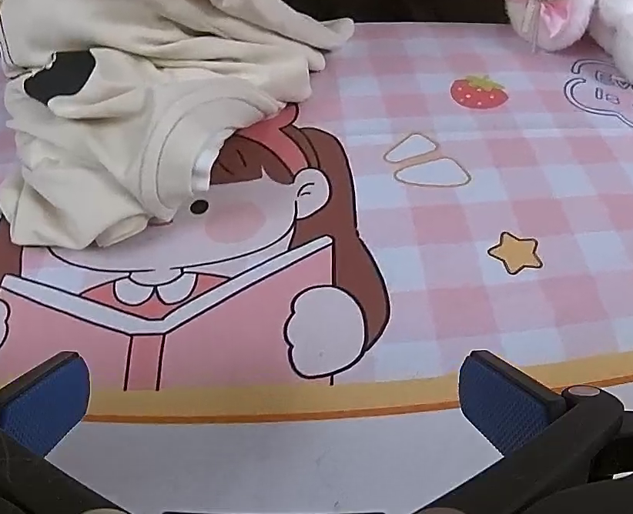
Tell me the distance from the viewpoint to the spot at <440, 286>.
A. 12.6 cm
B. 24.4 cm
B
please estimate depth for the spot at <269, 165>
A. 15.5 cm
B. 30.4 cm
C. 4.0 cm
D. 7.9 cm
B
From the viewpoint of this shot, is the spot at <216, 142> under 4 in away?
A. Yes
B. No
B
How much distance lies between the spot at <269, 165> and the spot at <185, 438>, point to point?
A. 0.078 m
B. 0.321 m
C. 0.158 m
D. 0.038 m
C
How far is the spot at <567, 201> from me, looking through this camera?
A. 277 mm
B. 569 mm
A
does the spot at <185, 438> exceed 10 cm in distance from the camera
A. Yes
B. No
A
